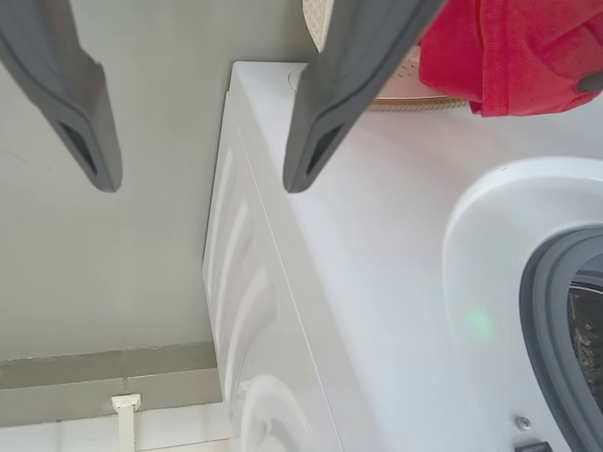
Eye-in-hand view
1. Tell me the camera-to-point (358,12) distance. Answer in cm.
6.5 cm.
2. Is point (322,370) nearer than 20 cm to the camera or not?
No.
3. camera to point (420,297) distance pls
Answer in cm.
28.7 cm.
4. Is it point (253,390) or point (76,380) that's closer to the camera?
Point (253,390).
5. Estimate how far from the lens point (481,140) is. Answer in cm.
44.3 cm.
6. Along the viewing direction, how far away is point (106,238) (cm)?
66.5 cm.
